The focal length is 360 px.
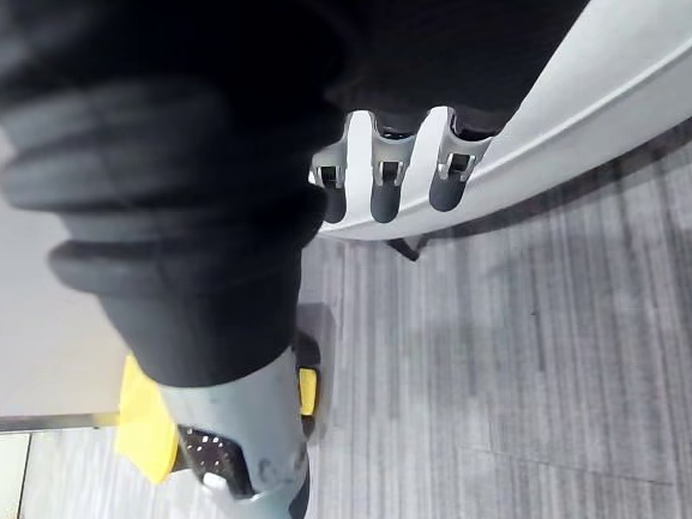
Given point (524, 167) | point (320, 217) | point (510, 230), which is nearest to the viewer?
point (320, 217)

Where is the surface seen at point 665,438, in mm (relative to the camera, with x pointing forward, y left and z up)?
(453, -408, -229)

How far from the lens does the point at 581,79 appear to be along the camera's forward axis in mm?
296

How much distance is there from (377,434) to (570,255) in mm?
528

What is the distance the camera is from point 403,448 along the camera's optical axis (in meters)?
0.728

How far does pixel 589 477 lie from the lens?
0.498 m

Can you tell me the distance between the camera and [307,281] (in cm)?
112.9

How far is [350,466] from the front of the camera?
0.822m

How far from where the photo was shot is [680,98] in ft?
1.062

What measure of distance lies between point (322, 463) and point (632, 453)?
0.667 m

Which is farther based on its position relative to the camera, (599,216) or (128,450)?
(128,450)

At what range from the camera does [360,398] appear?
0.848m

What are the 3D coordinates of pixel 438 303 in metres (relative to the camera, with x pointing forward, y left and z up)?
(0.749, -0.190, -0.091)

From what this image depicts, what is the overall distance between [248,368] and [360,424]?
2.797 feet

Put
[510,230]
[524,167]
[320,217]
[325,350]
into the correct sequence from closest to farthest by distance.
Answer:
[320,217] < [524,167] < [510,230] < [325,350]

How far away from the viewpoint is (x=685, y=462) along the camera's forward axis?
432 millimetres

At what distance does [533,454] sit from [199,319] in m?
0.663

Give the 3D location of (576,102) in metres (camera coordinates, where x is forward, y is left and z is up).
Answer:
(0.307, -0.187, 0.127)

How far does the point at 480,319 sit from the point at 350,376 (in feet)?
1.210

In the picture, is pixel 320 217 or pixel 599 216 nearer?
pixel 320 217

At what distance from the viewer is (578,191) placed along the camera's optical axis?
603mm

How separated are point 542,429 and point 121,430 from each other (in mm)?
912

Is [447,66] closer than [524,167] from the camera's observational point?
Yes
